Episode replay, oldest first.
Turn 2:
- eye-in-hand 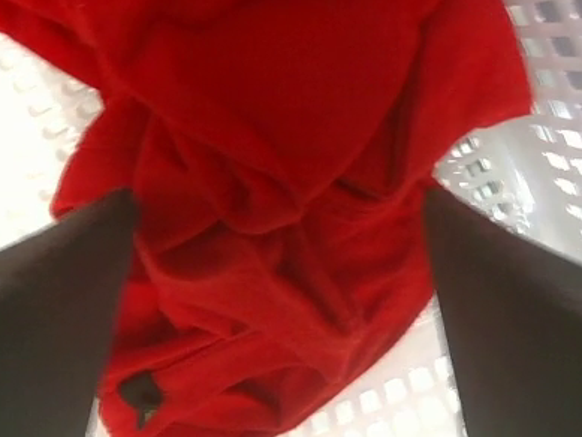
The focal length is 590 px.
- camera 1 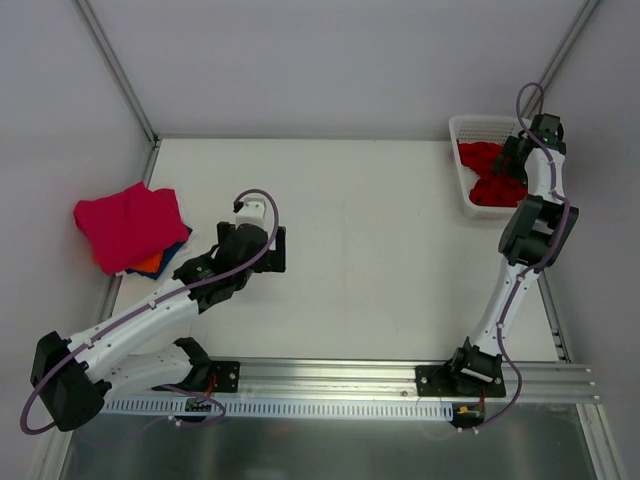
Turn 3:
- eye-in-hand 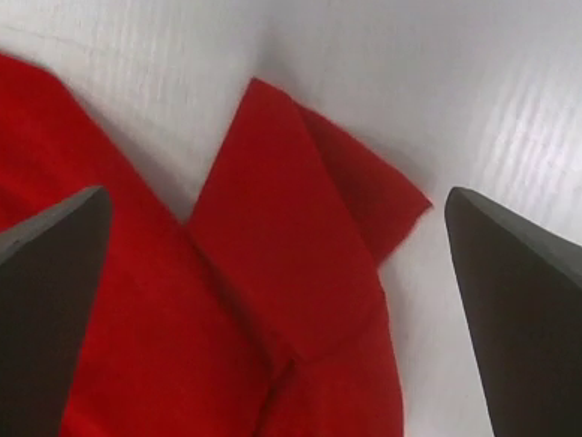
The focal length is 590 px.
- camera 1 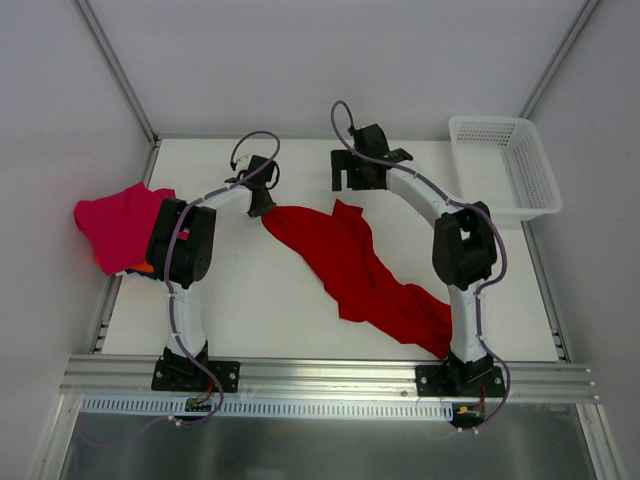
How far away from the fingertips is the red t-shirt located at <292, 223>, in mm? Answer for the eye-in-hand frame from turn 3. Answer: 74 mm
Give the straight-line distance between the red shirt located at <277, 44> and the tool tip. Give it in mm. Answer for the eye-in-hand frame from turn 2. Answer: 42 mm
